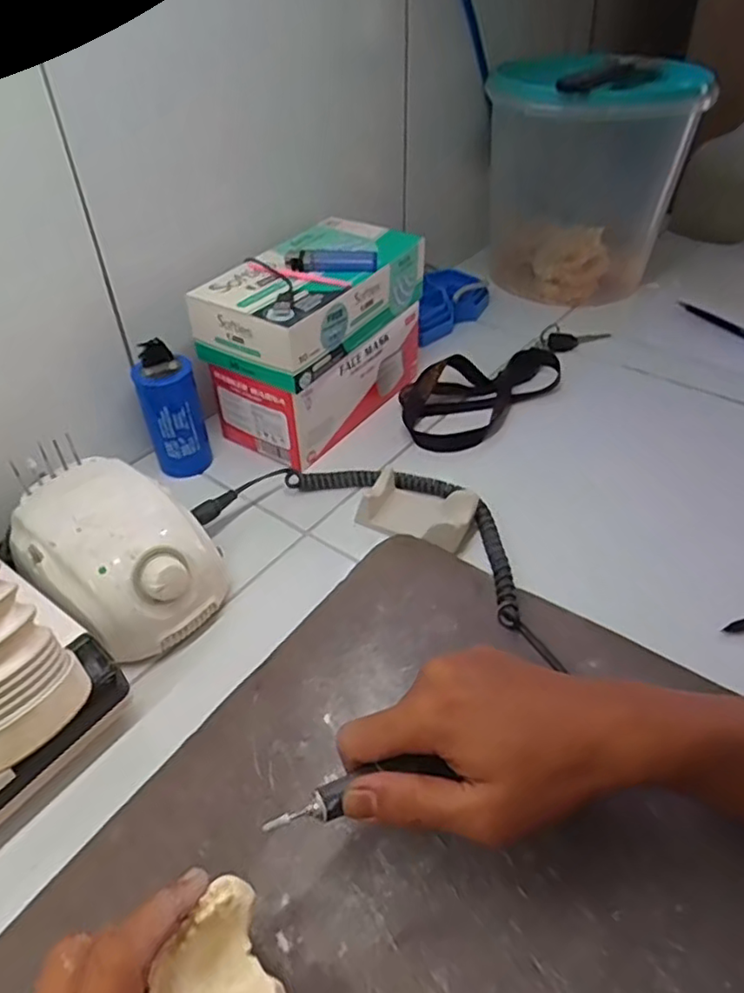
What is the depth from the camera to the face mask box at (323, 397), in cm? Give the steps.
Edge pixels: (219, 419), (417, 369)
Physical size across the view ≈ 20.1 cm
Size in the image = √((417 − 219)² + (419 − 369)²) = 204 px
Focal length ≈ 640 px
Depth = focal length × physical size / size in the image = 640 × 20.1 / 204 = 63.1 cm
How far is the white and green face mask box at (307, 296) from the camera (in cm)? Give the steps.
Edge pixels: (201, 359), (424, 239)
Physical size across the view ≈ 23.0 cm
Size in the image = √((424 − 201)² + (359 − 239)²) = 253 px
Depth = focal length × physical size / size in the image = 640 × 23.0 / 253 = 58.2 cm
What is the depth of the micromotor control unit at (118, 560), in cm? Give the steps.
Edge pixels: (35, 482), (197, 630)
Physical size across the view ≈ 15.6 cm
Size in the image = √((197 − 35)² + (630 − 482)²) = 219 px
Depth = focal length × physical size / size in the image = 640 × 15.6 / 219 = 45.6 cm
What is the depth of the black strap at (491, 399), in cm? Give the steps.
Edge pixels: (415, 445), (547, 348)
Physical size across the view ≈ 16.7 cm
Size in the image = √((547 − 415)² + (445 − 348)²) = 164 px
Depth = focal length × physical size / size in the image = 640 × 16.7 / 164 = 65.2 cm
